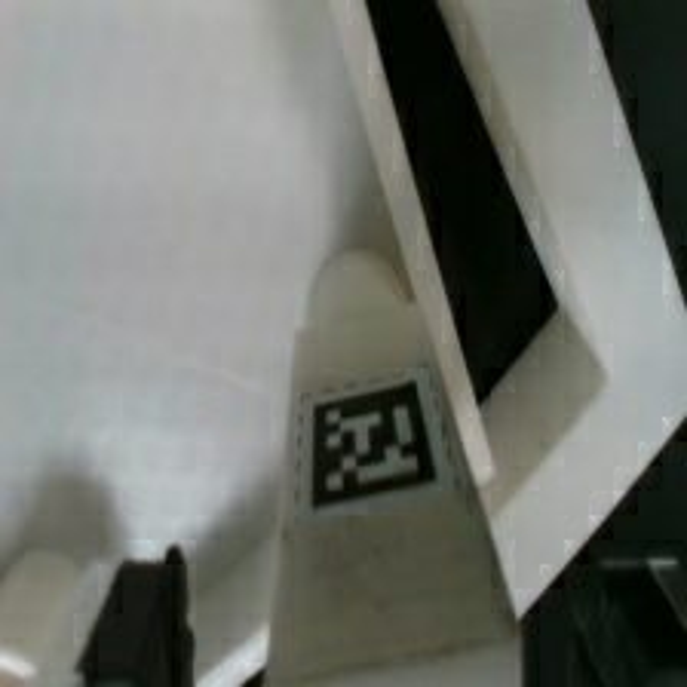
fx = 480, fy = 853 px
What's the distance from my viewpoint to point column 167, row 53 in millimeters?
124

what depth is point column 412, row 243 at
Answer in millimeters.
115

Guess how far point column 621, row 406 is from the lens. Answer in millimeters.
122

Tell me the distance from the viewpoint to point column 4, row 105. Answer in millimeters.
124

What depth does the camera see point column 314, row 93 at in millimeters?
127

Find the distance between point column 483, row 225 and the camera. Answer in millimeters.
136

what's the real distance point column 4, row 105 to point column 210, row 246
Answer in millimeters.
55

